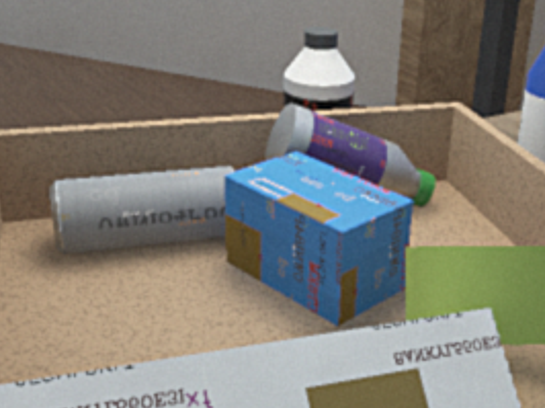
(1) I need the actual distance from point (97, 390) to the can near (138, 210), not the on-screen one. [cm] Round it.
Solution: about 28 cm
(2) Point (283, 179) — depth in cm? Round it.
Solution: about 55 cm
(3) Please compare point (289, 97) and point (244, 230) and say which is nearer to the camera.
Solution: point (244, 230)
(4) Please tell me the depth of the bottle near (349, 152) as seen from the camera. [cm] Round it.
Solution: about 61 cm
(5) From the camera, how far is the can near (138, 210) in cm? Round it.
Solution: about 58 cm
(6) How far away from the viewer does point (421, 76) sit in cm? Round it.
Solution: about 265 cm
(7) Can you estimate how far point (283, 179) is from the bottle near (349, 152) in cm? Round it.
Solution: about 9 cm
